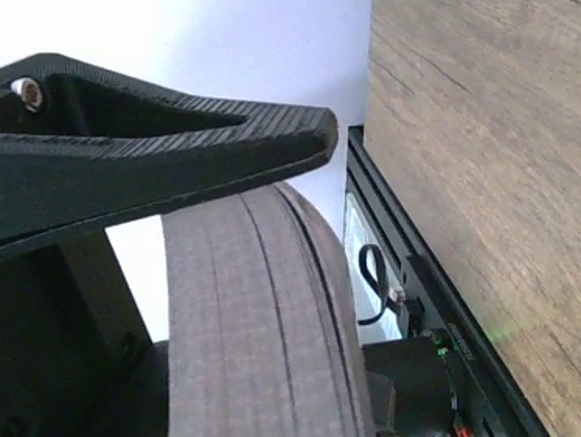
[INFO] farther from lens, pixel <294, 140> or pixel <221, 416>: pixel <294, 140>
